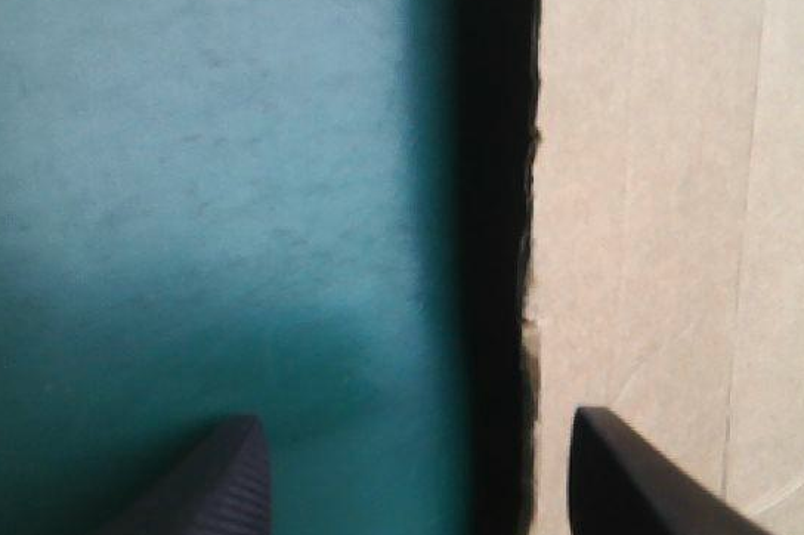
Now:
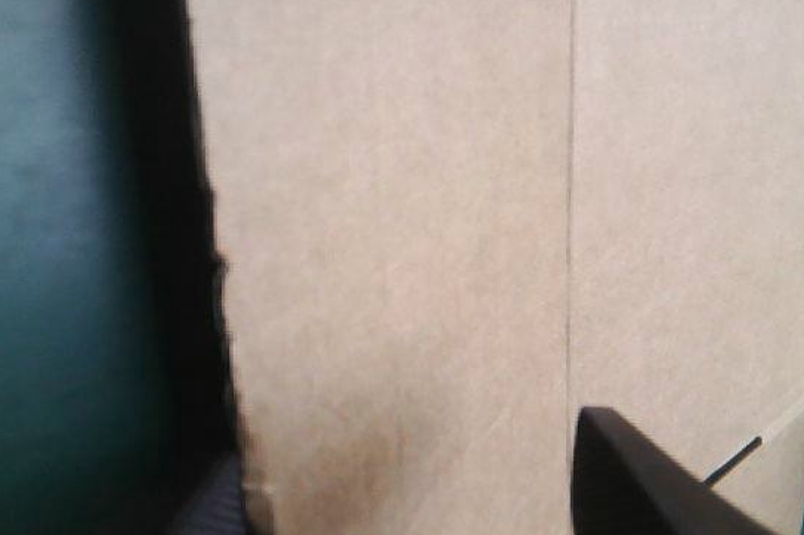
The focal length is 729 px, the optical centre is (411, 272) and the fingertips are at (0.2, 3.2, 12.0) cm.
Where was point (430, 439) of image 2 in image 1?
[638, 328]
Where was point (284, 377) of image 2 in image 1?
[559, 237]
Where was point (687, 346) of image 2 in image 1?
out of view
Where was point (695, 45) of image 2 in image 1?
out of view
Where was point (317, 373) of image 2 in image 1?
[577, 242]
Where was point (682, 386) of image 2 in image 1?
out of view
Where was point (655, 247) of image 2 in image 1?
out of view
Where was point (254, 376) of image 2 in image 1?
[544, 230]
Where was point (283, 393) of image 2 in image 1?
[557, 250]
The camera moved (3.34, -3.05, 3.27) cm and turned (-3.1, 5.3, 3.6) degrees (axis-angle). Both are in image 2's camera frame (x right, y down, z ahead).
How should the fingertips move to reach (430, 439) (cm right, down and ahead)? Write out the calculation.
Match in image 1: (638, 328)
Lens distortion: small
Without the rotation = (638, 328) rotated by (3.1, -5.3, -3.6) degrees = (567, 276)
Disparity in y = 276 − 439 = -163 px
Pixels from centre = 276 − 272 = 4 px
Depth = (focal length × move down − pixels from centre × move ahead) / disparity = (729 × (-3.05) − 4 × 3.27) / (-163) = (-2223.45 − 13.08) / (-163) = -2236.53 / (-163) = 13.7 cm
Right of the camera = (x − centre x) × depth / focal length = (430 − 411) × 13.7 / 729 = 0.4 cm
Down from the camera = (y − centre y) × depth / focal length = (439 − 272) × 13.7 / 729 = 3.1 cm
Offset = (right, down, depth) − fingertips = (0.4, 3.1, 13.7) − (0.2, 3.2, 12.0) = (0.2, -0.1, 1.7) cm
Between the fingers? no
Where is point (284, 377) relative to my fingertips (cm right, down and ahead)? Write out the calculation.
Match in image 1: (559, 237)
Lens distortion: small
Without the rotation = (559, 237) rotated by (3.1, -5.3, -3.6) degrees = (487, 191)
Disparity in x = 487 − 284 = 203 px
Pixels from centre = 487 − 411 = 76 px
Depth = (focal length × move right − pixels from centre × move ahead) / disparity = (729 × 3.34 − 76 × 3.27) / 203 = (2434.86 − 248.52) / 203 = 2186.34 / 203 = 10.8 cm
Right of the camera = (x − centre x) × depth / focal length = (284 − 411) × 10.8 / 729 = -1.9 cm
Down from the camera = (y − centre y) × depth / focal length = (377 − 272) × 10.8 / 729 = 1.6 cm
Offset = (right, down, depth) − fingertips = (-1.9, 1.6, 10.8) − (0.2, 3.2, 12.0) = (-2.1, -1.6, -1.2) cm
Between the fingers? no
